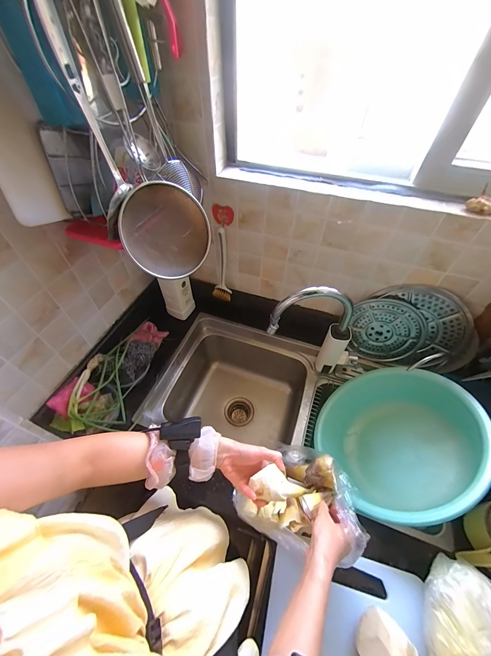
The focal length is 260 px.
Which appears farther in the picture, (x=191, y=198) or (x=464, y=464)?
(x=464, y=464)

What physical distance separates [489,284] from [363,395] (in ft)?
1.34

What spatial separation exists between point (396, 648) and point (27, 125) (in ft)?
3.33

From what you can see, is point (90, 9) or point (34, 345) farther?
point (34, 345)

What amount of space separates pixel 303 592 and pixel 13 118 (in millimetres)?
830

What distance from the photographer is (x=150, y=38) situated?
16.25 inches

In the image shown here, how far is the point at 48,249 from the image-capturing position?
534 millimetres

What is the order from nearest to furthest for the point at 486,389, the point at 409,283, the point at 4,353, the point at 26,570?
the point at 26,570, the point at 4,353, the point at 409,283, the point at 486,389

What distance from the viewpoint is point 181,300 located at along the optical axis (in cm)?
85.7

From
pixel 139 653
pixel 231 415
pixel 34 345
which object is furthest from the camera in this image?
pixel 231 415

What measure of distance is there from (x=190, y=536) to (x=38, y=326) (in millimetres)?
519

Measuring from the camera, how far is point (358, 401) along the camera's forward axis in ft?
2.53

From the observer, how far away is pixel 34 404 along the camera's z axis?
1.952ft

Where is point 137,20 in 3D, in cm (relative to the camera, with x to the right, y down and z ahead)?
(-16.1, -45.8, 38.4)

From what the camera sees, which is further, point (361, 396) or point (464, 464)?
point (361, 396)

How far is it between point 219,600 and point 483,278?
2.588ft

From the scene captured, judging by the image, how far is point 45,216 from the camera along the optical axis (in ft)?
1.40

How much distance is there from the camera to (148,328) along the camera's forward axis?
0.85 m

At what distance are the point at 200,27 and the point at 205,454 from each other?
2.390ft

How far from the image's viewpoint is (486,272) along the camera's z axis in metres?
0.57

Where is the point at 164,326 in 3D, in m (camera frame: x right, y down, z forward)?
(-0.322, -0.006, 1.021)

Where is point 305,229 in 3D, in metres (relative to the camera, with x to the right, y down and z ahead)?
(0.151, -0.246, 0.648)

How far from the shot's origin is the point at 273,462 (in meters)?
0.48
